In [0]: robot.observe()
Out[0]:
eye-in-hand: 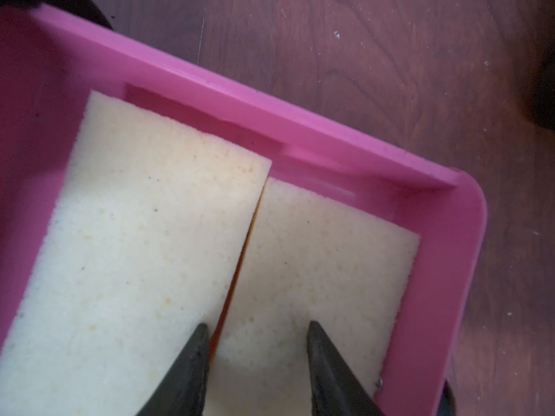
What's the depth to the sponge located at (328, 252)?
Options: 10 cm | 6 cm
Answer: 10 cm
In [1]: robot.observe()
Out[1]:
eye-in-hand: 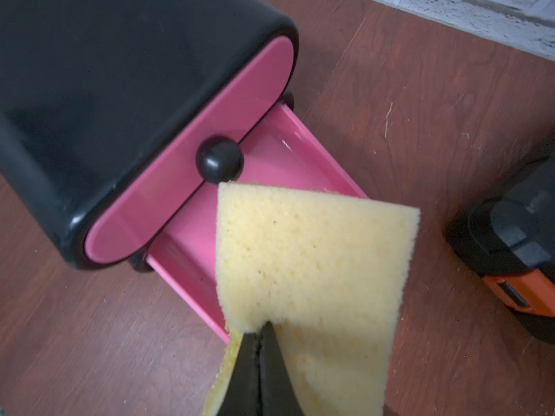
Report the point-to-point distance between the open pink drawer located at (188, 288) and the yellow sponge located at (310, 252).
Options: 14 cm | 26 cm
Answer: 14 cm
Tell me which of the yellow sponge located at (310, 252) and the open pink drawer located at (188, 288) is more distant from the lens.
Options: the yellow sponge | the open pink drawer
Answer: the open pink drawer
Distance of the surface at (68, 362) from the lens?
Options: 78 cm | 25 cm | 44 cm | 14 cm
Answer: 25 cm
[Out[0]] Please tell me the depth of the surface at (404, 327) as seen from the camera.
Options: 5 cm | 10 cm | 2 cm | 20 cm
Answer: 10 cm
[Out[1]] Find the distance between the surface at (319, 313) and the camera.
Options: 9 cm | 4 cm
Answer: 9 cm
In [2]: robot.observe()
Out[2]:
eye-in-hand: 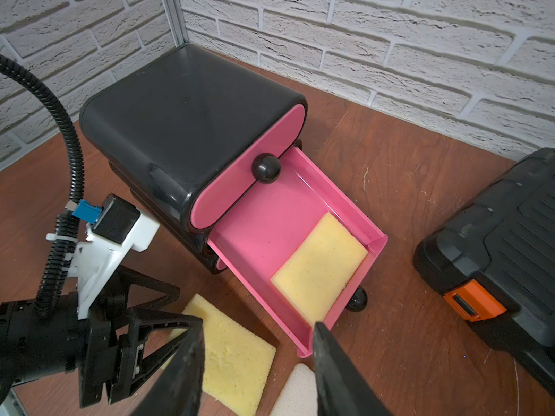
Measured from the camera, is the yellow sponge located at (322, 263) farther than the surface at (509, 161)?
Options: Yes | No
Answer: No
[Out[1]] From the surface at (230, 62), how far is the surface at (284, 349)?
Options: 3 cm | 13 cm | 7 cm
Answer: 13 cm
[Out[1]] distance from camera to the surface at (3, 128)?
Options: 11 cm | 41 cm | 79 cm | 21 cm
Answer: 11 cm
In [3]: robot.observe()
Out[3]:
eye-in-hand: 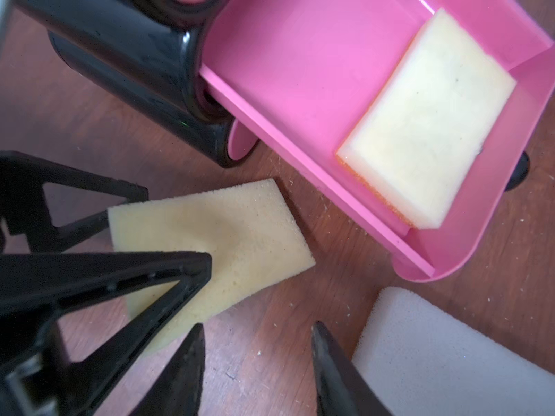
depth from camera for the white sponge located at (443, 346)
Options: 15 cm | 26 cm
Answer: 15 cm
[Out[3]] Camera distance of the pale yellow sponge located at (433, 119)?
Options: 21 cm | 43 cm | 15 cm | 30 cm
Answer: 15 cm
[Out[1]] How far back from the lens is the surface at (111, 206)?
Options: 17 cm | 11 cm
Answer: 11 cm
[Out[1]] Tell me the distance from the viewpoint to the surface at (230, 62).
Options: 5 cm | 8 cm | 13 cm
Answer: 13 cm
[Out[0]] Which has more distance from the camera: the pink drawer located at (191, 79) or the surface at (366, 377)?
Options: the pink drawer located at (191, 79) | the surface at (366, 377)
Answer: the surface at (366, 377)
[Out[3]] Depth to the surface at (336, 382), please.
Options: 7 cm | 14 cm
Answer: 7 cm
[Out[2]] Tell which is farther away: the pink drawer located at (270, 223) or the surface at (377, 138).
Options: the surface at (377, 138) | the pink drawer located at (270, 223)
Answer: the surface at (377, 138)
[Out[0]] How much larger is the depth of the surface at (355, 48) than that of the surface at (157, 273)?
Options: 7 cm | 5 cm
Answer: 7 cm
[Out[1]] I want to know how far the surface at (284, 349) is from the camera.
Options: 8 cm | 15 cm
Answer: 8 cm
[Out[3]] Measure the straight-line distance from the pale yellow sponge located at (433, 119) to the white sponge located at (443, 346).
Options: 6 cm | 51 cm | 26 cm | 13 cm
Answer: 13 cm
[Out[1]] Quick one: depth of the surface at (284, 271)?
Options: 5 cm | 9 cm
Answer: 9 cm
